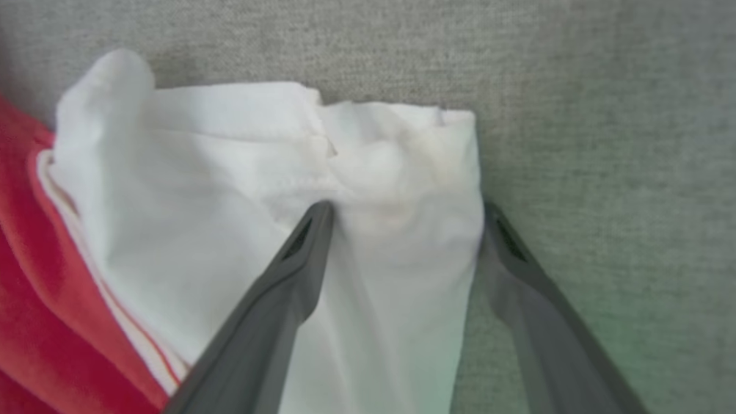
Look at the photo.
> Depth of pixel (262, 27) from the viewer (m)? Number only.
0.092
> what's the real distance pixel (568, 181) to pixel (505, 290)
Give it in m. Number only.
0.030
> What's the z-distance of pixel (33, 39) from the camera (m)? Number only.
0.116
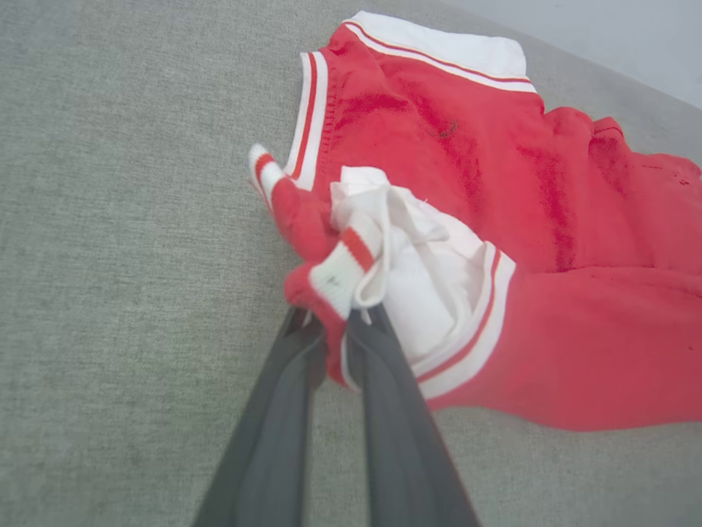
> Depth of pixel (219, 188) from the viewer (m)? Number only.
0.179
> what's the real distance pixel (478, 74) to pixel (690, 77)
Give it in m. Number only.
0.693
> What's the z-distance of pixel (235, 366) from the camera (m)? Number only.
0.155
